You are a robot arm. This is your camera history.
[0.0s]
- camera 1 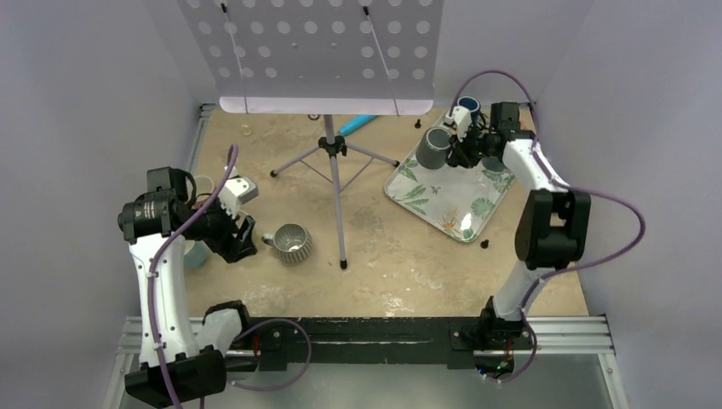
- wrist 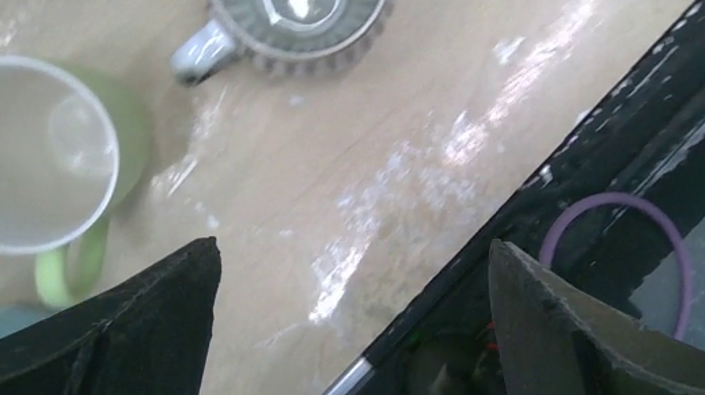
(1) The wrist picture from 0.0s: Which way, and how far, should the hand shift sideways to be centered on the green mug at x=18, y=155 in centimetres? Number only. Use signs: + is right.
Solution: -18.4
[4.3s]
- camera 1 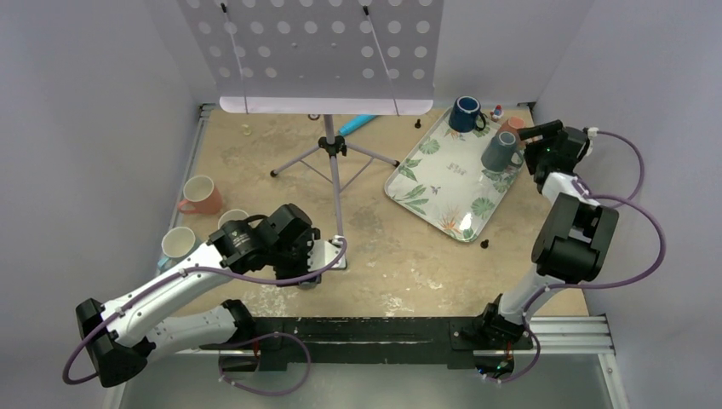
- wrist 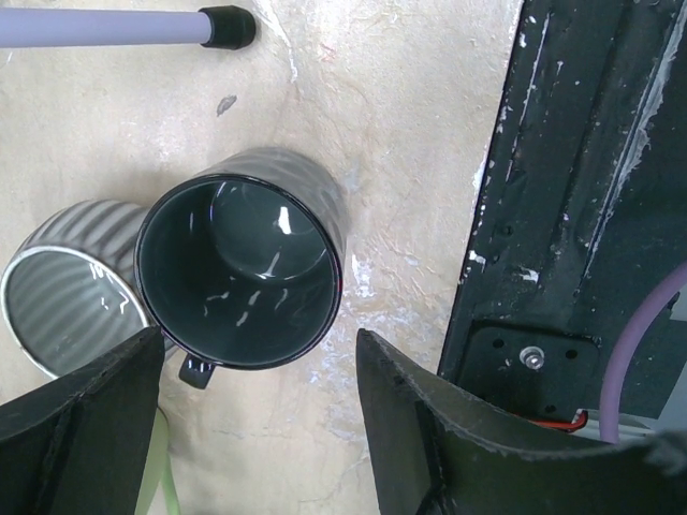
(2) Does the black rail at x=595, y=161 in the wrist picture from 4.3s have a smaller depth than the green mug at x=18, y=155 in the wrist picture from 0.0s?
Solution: Yes
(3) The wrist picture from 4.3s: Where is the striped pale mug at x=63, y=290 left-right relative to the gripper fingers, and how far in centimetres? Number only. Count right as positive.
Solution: -12.4
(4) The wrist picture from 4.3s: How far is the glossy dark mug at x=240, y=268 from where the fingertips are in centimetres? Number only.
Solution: 13.2
